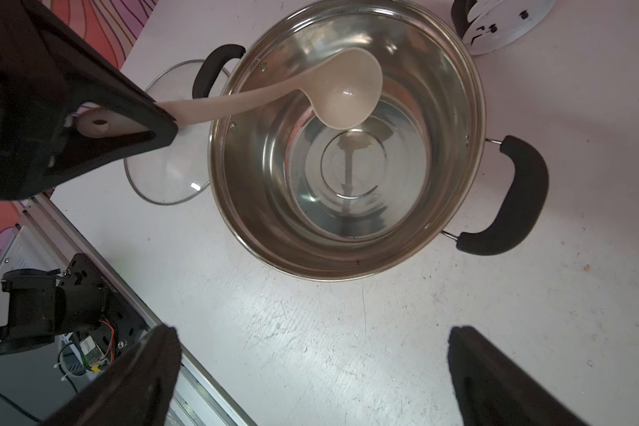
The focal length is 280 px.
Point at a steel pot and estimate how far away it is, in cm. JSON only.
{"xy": [333, 203], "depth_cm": 37.1}
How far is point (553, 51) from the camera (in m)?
0.318
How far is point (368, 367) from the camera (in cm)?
31.1
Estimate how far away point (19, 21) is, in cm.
10.3
